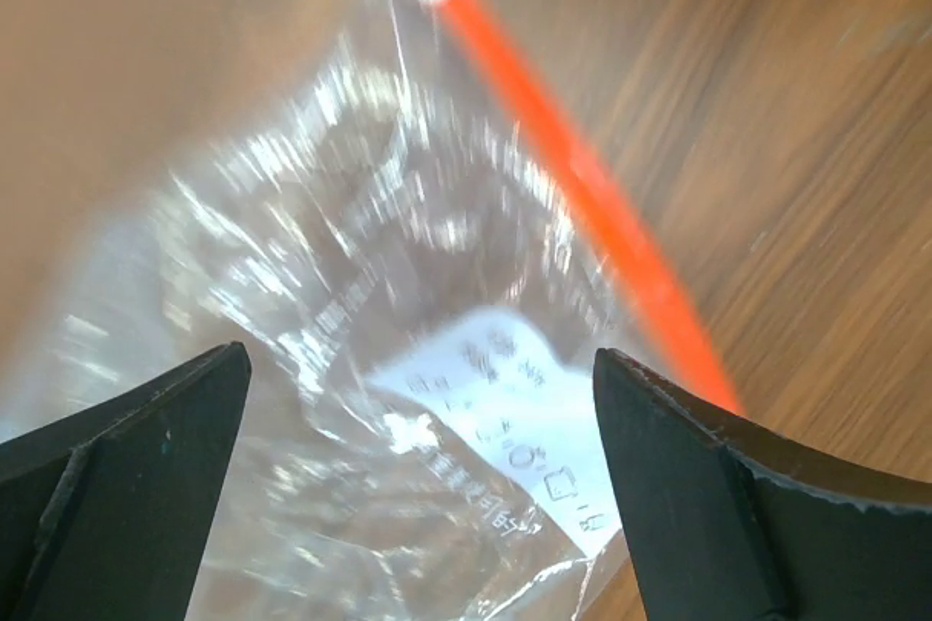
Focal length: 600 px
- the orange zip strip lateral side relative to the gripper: Right
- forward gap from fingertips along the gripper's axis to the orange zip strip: 9 centimetres
